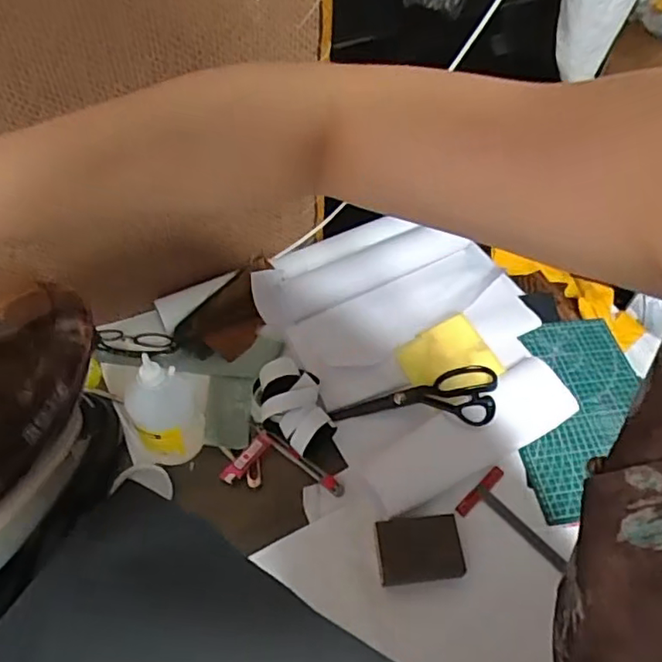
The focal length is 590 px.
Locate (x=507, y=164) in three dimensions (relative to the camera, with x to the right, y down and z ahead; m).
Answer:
(0.079, -0.075, 0.265)

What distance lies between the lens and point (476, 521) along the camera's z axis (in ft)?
2.380

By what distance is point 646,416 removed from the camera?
23.0cm

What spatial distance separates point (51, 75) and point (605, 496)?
626 millimetres

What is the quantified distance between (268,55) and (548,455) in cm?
61.0

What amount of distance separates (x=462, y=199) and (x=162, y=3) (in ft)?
1.525

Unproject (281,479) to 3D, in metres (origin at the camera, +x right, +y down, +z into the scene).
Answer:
(-0.062, 0.187, 0.746)

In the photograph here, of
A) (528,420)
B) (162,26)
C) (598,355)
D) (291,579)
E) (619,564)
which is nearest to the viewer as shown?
(619,564)

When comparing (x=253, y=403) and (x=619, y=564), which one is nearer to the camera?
(x=619, y=564)

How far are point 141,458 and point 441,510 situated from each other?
38.5cm

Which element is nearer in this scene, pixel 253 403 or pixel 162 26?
pixel 162 26

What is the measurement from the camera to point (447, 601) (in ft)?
2.190

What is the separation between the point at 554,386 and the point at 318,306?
35.6 centimetres

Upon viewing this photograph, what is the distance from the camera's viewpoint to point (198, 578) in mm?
343

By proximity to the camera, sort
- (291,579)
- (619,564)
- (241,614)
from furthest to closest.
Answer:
(291,579), (241,614), (619,564)

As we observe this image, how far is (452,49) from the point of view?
86.4cm

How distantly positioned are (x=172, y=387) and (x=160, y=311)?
235 millimetres

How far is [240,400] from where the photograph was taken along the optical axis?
810 mm

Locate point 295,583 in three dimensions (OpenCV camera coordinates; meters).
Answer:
(-0.041, 0.286, 0.672)

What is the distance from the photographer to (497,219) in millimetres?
285

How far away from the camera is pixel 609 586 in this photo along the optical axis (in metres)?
0.226

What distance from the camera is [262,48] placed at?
66.8 centimetres

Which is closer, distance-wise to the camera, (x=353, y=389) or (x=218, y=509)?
(x=218, y=509)
